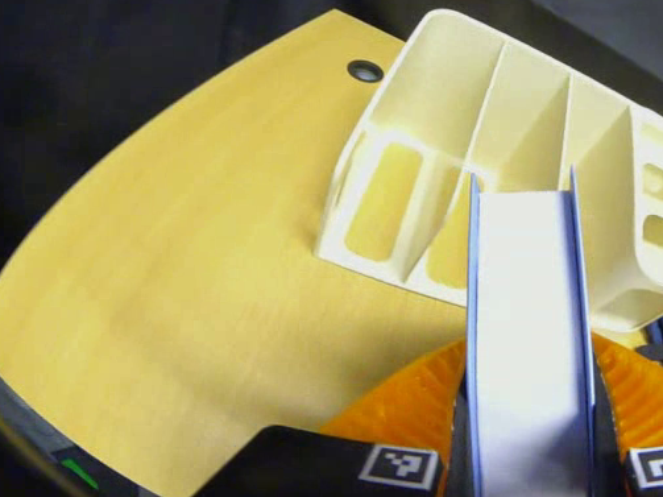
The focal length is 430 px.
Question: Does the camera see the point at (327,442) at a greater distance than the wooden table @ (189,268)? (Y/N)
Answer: N

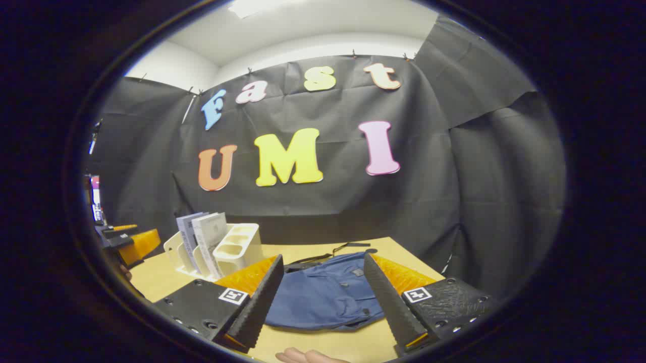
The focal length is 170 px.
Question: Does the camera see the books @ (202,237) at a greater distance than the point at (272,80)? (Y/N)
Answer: N

